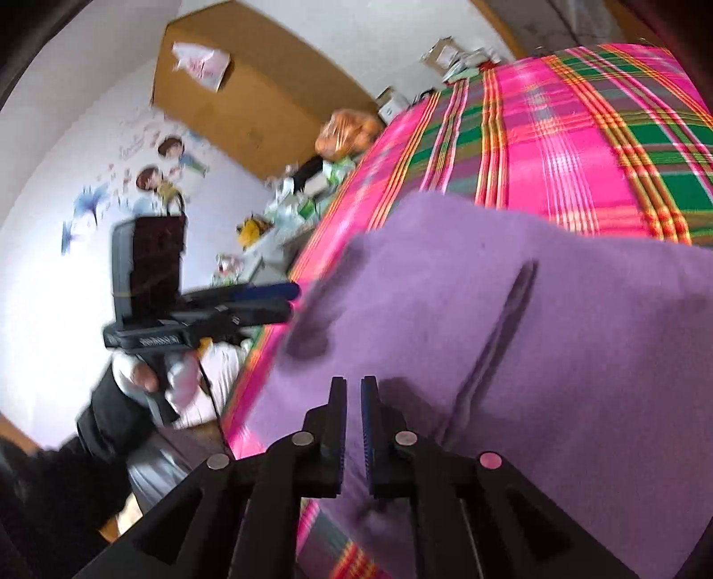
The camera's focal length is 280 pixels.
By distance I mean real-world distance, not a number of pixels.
What's the spatial distance between the point at <575, 299> and the point at <329, 105>?
=> about 159.0 cm
What's the spatial distance between the point at <399, 494> and the point at <165, 370>?
=> about 23.4 cm
What's the spatial distance between the point at <157, 295> and the point at <556, 487>?
=> about 28.5 cm
At what distance from the camera does the point at <157, 295> appear?
=> about 19.0 cm
